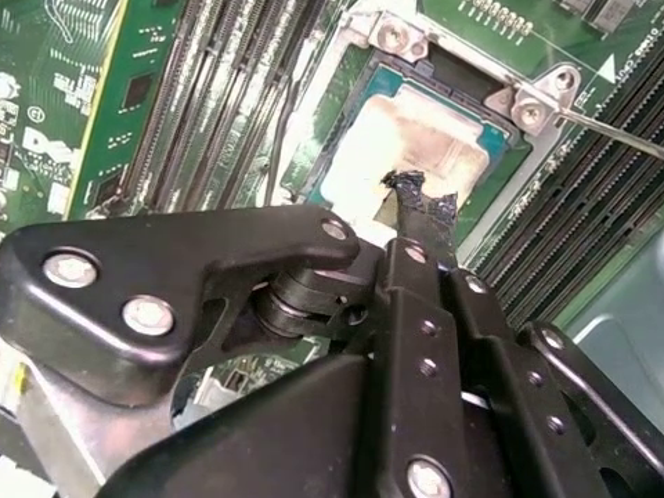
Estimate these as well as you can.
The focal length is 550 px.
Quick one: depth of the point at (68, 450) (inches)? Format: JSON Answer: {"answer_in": 2.6}
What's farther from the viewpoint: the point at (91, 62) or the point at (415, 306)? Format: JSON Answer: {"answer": "point at (91, 62)"}
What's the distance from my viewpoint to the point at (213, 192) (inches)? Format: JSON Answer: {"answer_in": 7.3}
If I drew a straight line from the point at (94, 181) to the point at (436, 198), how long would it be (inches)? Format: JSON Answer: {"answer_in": 3.9}
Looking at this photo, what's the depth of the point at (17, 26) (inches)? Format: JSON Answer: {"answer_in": 6.5}
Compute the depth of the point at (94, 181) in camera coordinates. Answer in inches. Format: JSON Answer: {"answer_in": 6.3}
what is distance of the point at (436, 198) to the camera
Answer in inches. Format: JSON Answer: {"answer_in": 6.3}
